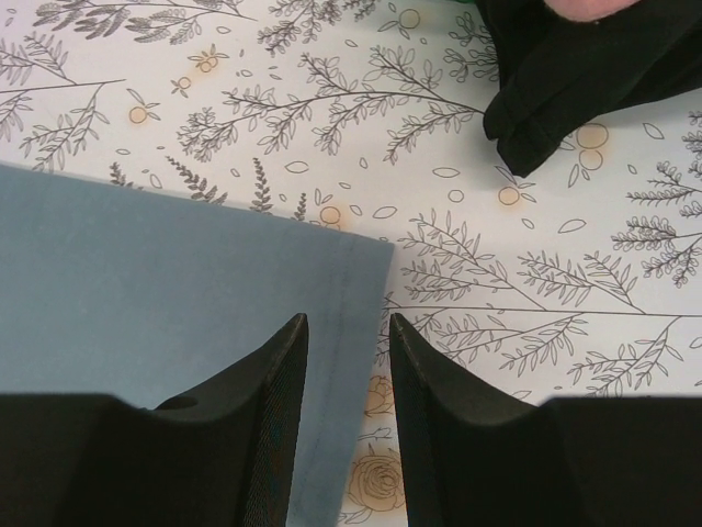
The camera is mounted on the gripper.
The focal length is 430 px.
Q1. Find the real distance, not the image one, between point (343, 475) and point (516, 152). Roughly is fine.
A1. 15 cm

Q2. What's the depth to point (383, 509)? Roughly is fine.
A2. 19 cm

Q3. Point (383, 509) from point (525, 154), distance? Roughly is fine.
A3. 16 cm

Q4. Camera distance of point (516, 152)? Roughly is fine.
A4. 15 cm

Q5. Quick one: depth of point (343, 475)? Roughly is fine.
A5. 19 cm

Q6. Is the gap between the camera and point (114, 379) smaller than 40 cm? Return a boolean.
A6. True

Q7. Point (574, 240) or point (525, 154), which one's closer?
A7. Point (525, 154)

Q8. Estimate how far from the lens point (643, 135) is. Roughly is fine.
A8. 18 cm

